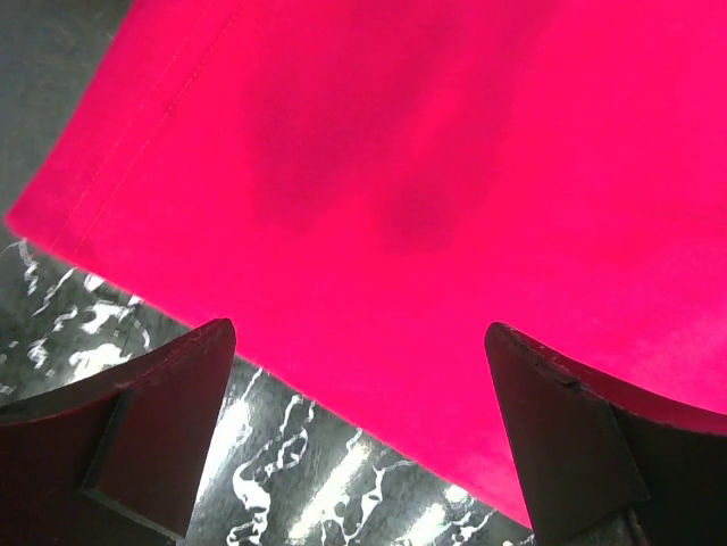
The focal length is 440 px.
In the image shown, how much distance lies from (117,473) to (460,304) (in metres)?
0.135

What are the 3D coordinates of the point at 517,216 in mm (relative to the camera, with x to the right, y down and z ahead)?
(57, -23, 167)

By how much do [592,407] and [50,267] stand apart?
0.178m

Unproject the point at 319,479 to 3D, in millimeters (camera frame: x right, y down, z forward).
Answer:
(-23, 103, 224)

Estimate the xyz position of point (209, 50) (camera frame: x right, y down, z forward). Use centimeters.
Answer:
(-4.7, -6.9, 13.3)

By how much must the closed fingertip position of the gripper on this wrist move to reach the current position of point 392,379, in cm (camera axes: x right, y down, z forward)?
(1.4, 2.6, 4.8)

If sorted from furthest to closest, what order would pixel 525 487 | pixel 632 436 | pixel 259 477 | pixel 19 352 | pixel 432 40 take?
pixel 259 477
pixel 19 352
pixel 432 40
pixel 525 487
pixel 632 436

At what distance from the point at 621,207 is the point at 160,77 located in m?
0.168

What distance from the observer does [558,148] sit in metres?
0.156

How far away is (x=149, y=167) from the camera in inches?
5.77

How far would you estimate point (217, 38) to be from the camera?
0.132 metres

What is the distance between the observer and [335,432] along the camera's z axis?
21.0cm

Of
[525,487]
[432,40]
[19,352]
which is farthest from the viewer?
[19,352]

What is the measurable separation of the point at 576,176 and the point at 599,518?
0.392ft

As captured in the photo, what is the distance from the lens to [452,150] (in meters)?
0.153

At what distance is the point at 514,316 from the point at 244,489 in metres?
0.158

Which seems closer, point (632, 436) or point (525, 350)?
point (632, 436)

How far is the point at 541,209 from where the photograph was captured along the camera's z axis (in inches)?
6.54

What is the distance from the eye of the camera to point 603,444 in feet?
0.259

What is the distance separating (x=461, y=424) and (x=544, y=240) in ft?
0.321

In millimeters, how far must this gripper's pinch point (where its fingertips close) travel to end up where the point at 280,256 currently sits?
43

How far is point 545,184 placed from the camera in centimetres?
16.2

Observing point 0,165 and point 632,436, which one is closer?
point 632,436

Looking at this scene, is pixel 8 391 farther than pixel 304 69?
Yes

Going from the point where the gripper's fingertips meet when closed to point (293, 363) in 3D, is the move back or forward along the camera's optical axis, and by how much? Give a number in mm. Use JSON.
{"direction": "forward", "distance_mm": 39}

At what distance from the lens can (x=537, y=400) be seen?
108 millimetres

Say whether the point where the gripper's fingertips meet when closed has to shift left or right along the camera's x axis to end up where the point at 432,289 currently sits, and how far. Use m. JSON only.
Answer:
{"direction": "right", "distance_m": 0.029}
